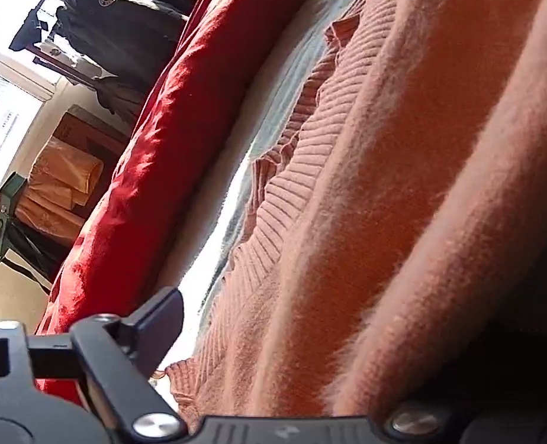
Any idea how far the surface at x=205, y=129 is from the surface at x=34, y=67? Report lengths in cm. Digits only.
194.7

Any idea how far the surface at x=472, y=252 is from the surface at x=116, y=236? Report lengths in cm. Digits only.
52.0

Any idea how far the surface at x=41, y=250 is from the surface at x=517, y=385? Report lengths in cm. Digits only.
174.8

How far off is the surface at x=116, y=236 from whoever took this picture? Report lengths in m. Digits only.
0.539

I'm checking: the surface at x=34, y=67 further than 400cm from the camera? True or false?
false

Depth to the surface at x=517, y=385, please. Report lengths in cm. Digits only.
7.0

